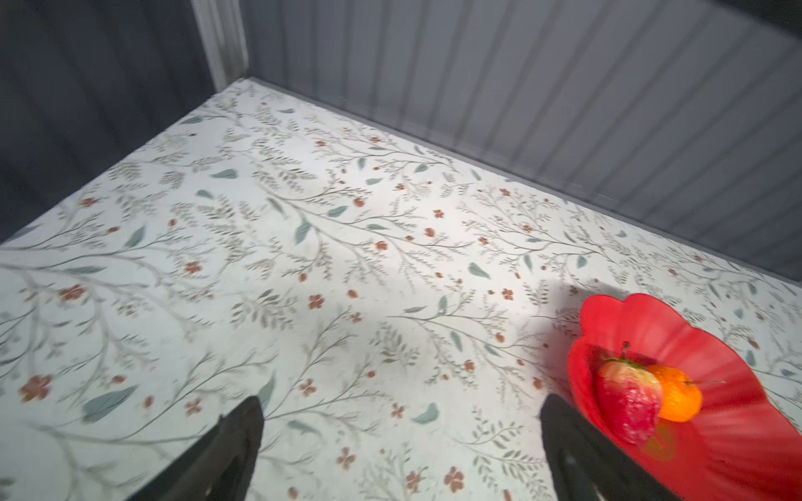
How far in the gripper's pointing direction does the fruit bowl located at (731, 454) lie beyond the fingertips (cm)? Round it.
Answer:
11 centimetres
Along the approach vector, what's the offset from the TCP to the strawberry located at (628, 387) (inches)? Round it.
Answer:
5 inches
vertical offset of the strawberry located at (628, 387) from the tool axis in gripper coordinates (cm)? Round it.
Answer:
15 centimetres down
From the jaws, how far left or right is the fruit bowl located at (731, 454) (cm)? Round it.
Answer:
35 centimetres right
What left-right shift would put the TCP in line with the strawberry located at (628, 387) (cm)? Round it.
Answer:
22 centimetres right
